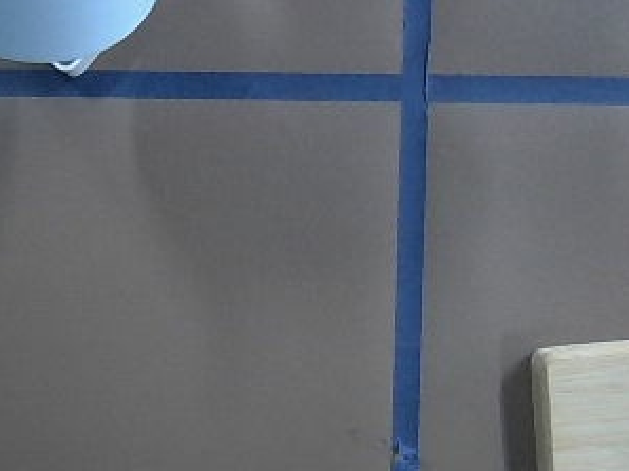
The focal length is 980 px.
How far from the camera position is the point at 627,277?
0.364 metres

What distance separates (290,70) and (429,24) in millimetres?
52

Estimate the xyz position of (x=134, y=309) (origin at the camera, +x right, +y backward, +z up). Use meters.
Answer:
(-0.066, -0.353, -0.027)

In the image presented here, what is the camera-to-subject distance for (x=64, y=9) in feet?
0.800

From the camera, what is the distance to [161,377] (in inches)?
13.88

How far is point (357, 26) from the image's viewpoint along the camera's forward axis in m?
0.361

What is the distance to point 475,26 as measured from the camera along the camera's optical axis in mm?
364

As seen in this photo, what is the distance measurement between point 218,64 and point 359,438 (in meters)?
0.145

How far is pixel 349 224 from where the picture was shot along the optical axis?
1.177ft

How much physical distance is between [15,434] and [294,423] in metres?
0.102

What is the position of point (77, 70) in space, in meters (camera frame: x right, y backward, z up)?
(-0.085, -0.351, 0.058)

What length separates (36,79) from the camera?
1.158ft

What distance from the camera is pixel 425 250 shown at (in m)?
0.360

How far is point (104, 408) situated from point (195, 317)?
0.047 meters

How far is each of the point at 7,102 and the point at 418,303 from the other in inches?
6.50

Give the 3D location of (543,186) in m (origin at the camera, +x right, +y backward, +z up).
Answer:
(0.082, -0.364, 0.017)

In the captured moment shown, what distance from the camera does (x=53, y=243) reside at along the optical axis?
352mm
